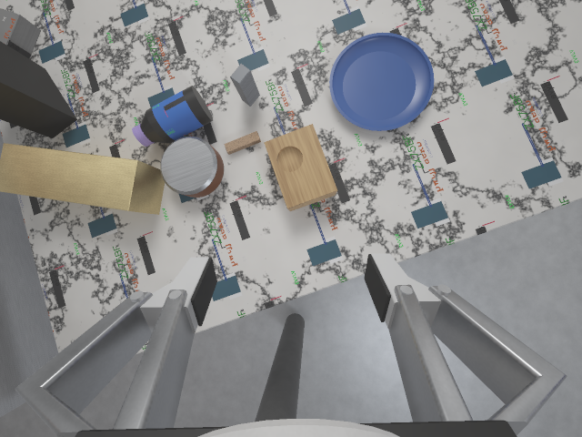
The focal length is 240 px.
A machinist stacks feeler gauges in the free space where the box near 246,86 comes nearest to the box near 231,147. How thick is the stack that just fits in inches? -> about 1.7in
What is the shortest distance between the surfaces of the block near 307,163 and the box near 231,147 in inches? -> about 0.8in
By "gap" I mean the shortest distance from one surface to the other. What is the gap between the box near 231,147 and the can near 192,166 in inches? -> about 0.5in
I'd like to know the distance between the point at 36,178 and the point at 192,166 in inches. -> about 8.2in
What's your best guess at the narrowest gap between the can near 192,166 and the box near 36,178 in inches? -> about 0.4in
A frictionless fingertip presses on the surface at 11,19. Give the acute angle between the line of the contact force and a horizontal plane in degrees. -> about 89 degrees
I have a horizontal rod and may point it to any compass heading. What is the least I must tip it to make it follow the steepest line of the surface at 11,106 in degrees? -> about 90 degrees
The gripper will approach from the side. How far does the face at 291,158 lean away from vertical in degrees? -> about 90 degrees
